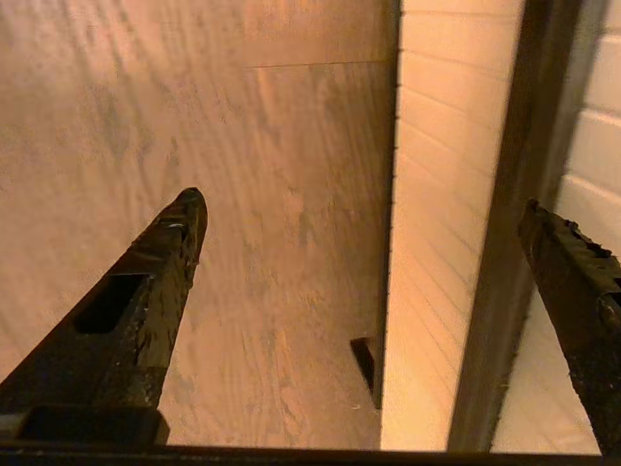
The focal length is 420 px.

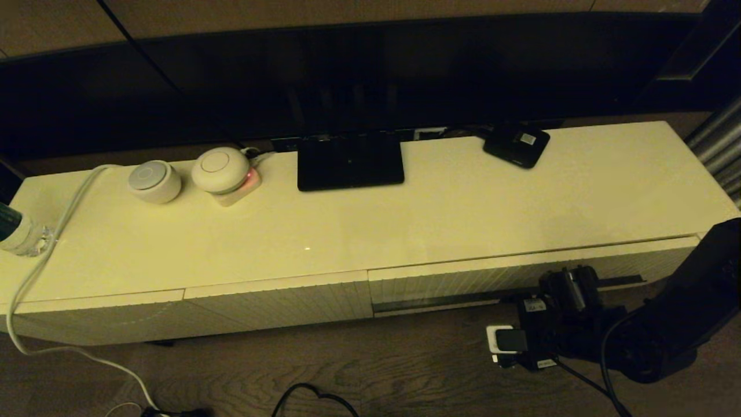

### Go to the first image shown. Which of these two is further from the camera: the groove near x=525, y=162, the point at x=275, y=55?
the point at x=275, y=55

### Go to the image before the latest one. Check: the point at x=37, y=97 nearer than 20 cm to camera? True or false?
false

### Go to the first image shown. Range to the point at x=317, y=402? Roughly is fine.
I'd say 55 cm.

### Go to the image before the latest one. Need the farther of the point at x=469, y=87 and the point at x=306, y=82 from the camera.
The point at x=306, y=82.

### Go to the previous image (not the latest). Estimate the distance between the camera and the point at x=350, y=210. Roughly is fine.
It's 42 cm away.

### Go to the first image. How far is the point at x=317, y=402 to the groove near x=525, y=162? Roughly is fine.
Looks like 48 cm.

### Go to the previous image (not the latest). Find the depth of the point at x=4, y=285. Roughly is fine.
Approximately 38 cm.

